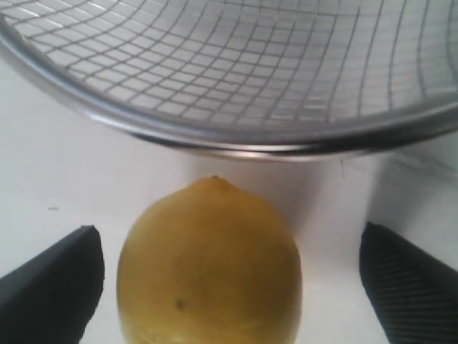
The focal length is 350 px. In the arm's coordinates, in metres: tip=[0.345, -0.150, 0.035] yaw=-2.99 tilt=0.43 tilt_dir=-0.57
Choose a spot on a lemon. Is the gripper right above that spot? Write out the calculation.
Lemon: pixel (209, 266)
Going straight down, the gripper lands at: (232, 250)
Gap right in the picture: about 0.003 m
Gap up in the picture: about 0.006 m (measured parallel to the ground, though from here the point appears below the landing spot)
Picture right, in the arm's axes = (cos(yaw), sin(yaw)) = (cos(-2.99), sin(-2.99)) = (-0.989, -0.151)
Picture up, in the arm's axes = (-sin(yaw), cos(yaw)) = (0.151, -0.989)
Move = gap right * picture right + gap up * picture up = 0.003 * (-0.989, -0.151) + 0.006 * (0.151, -0.989) = (-0.002, -0.006) m
New position = tip + move = (0.345, -0.150) + (-0.002, -0.006) = (0.343, -0.156) m
Distance to move = sqrt((-0.002)^2 + (-0.006)^2) = 0.006 m
Lined up (within 0.02 m)? 0.006 < 0.02, so yes
